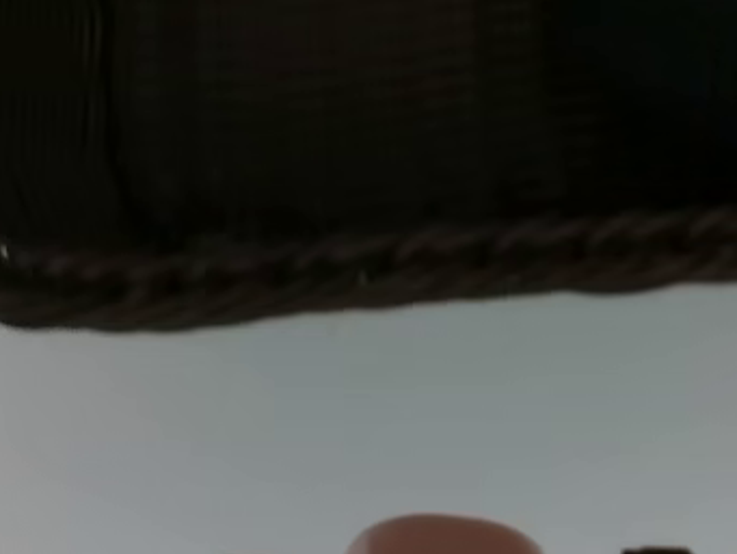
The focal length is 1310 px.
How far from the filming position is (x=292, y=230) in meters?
0.357

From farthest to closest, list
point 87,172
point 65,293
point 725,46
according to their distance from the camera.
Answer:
1. point 87,172
2. point 725,46
3. point 65,293

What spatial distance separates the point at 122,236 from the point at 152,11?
0.205 feet

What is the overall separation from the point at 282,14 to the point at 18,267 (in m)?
0.129

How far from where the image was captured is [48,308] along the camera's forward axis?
262 millimetres

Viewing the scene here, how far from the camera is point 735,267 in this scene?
0.267 metres

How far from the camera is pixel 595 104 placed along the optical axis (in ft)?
1.158

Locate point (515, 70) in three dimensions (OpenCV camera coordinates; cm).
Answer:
(4.0, -5.7, 35.8)

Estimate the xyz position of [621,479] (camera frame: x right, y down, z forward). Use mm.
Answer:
(70, 56, 360)

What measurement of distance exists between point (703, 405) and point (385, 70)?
12.9 cm

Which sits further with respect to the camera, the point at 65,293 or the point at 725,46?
the point at 725,46

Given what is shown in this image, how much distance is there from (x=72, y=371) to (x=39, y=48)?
8.8cm

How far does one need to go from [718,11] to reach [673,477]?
13.4 centimetres

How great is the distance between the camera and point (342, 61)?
360mm

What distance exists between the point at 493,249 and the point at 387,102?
103mm

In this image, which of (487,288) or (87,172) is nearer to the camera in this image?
(487,288)

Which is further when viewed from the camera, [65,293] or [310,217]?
[310,217]

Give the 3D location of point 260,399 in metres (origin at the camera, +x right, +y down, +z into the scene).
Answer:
(-0.029, 0.033, 0.359)

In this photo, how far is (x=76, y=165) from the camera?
336mm

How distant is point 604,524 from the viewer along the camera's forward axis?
358 mm

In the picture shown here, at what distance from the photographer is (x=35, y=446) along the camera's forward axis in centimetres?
35.5

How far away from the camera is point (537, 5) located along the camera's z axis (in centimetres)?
36.0

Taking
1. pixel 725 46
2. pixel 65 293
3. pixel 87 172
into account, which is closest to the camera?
pixel 65 293
